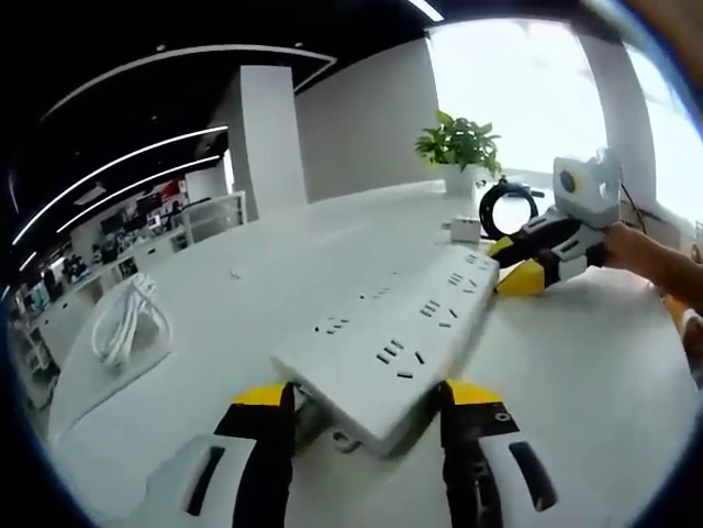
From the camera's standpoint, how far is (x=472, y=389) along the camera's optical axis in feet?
0.29

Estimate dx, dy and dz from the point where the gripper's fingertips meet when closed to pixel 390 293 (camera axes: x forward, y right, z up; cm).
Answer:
(2.6, 2.1, 3.9)

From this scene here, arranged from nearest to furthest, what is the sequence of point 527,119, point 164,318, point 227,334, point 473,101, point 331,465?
point 331,465
point 227,334
point 164,318
point 527,119
point 473,101

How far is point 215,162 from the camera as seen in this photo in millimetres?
3752

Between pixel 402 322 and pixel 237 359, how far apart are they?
0.13 metres

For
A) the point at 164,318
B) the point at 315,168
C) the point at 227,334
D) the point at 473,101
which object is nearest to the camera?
the point at 227,334

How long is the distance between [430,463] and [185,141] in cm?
519.7

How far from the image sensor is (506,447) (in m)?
0.05

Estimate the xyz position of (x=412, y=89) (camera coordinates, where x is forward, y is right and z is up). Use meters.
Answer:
(1.783, 0.519, 1.917)

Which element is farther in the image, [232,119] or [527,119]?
[232,119]

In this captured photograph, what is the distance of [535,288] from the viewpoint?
0.17m

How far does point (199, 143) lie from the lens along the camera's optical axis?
320.1cm

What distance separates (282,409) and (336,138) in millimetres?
3127

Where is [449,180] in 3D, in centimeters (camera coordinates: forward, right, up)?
(82.8, 35.1, 38.0)

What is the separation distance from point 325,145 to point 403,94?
51.16 inches

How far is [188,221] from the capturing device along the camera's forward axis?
40.63 inches

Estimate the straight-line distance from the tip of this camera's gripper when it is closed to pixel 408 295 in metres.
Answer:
0.06

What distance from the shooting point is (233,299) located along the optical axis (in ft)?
0.80

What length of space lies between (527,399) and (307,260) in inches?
11.98

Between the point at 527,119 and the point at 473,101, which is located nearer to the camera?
the point at 527,119

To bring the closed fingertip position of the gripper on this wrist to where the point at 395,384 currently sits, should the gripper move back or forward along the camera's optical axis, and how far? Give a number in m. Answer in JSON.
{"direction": "back", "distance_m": 0.030}

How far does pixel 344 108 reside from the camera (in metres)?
2.34

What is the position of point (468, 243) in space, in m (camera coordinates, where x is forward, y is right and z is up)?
(0.320, 0.159, 0.048)

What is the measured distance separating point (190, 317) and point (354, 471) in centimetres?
24.3

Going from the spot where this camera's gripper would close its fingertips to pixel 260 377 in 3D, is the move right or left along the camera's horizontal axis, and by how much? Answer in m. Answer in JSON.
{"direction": "left", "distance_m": 0.067}

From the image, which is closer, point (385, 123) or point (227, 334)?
point (227, 334)

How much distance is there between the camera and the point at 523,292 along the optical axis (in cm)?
18.1
